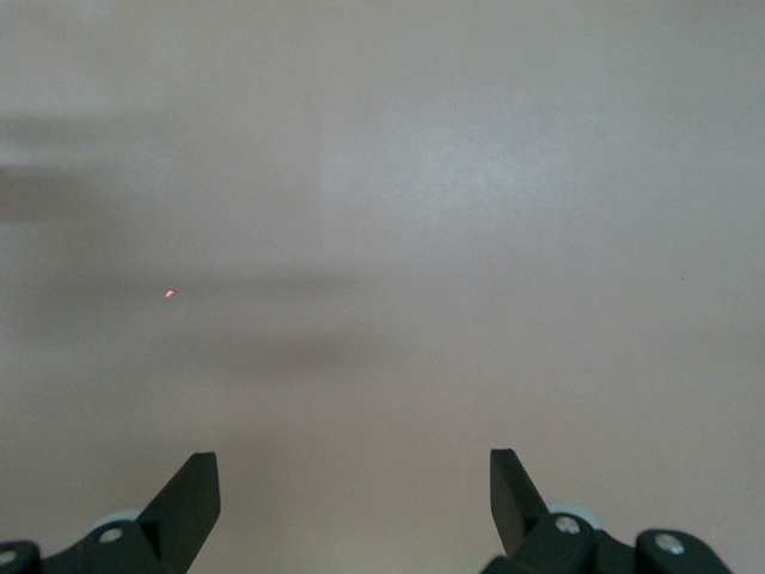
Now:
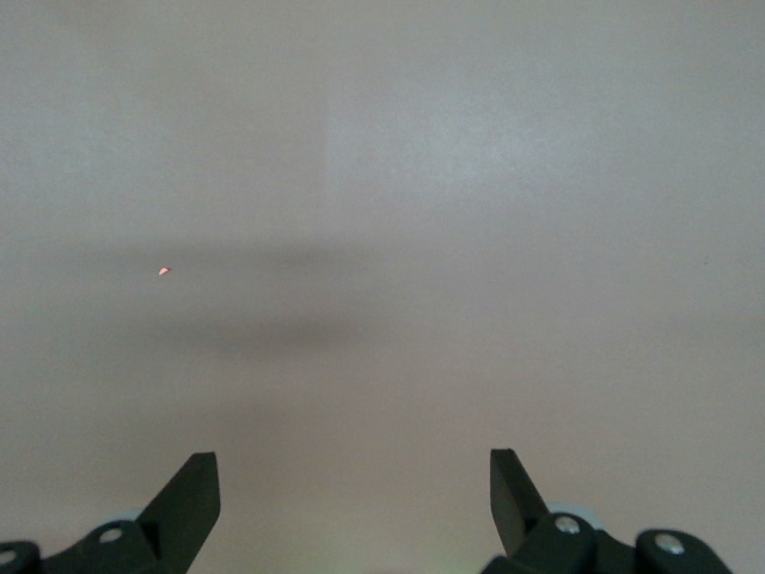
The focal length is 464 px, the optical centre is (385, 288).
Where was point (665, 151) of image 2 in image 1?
[638, 175]
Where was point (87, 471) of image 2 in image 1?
[92, 488]
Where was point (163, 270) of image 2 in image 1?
[169, 293]
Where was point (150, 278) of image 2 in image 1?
[156, 299]
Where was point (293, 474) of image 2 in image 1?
[292, 488]
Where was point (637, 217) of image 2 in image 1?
[615, 236]
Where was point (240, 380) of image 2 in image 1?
[241, 397]
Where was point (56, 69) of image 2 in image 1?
[73, 108]
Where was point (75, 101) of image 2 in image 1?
[90, 136]
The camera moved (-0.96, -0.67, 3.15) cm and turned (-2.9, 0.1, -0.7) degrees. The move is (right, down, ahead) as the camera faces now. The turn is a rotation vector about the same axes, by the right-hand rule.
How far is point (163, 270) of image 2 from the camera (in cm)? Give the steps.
Match in image 1: (169, 293)
Lens distortion: small
Corrected for the turn = (169, 293) rotated by (2.9, -0.1, 0.7) degrees = (168, 267)
Disparity in x = 168 - 163 = 5 px, too small to triangulate
Depth by eye ≈ 57.1 cm
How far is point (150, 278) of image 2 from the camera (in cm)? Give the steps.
Match in image 1: (156, 299)
Lens distortion: small
Corrected for the turn = (156, 299) rotated by (2.9, -0.1, 0.7) degrees = (155, 273)
Disparity in x = 155 - 150 = 5 px, too small to triangulate
Depth by eye ≈ 57.3 cm
